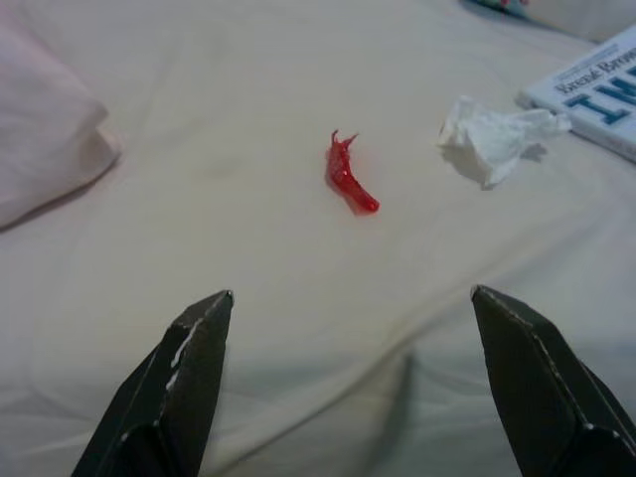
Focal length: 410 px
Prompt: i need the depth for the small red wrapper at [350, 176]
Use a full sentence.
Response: From the viewpoint of this photo, the small red wrapper at [350, 176] is 9.3 in away.

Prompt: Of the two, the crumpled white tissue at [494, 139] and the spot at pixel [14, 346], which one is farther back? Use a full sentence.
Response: Given the crumpled white tissue at [494, 139] and the spot at pixel [14, 346], the farther one from the lens is the crumpled white tissue at [494, 139].

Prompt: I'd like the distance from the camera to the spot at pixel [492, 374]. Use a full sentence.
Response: Relative to the camera, the spot at pixel [492, 374] sits at a depth of 3.9 in.

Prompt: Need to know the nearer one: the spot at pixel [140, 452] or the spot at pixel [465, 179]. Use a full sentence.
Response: From the camera's viewpoint, the closer of the spot at pixel [140, 452] and the spot at pixel [465, 179] is the spot at pixel [140, 452].

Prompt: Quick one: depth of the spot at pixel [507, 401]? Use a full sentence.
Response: Seen from the camera, the spot at pixel [507, 401] lies at a depth of 3.5 in.

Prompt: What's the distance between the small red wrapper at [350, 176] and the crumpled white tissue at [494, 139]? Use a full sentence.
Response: The distance separating the small red wrapper at [350, 176] and the crumpled white tissue at [494, 139] is roughly 4.3 in.

